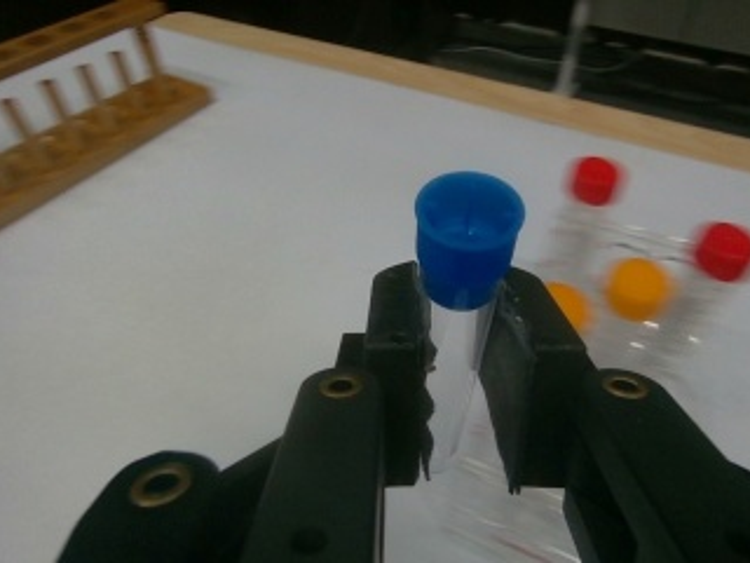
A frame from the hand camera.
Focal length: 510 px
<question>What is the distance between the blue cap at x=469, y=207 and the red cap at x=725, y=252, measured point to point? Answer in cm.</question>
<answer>13.5 centimetres</answer>
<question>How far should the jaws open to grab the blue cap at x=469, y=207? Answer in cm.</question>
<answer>1.4 centimetres</answer>
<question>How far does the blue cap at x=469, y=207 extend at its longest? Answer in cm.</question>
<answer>2.1 centimetres</answer>
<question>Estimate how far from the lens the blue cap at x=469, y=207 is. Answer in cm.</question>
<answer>7.4 centimetres</answer>
